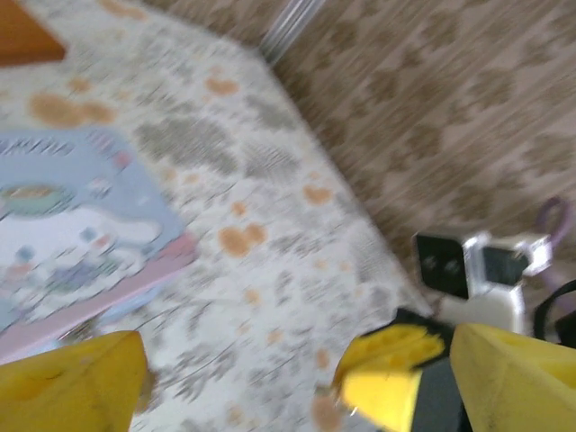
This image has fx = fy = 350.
The distance separating the pastel tin box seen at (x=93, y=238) from the fingertips is 174mm.
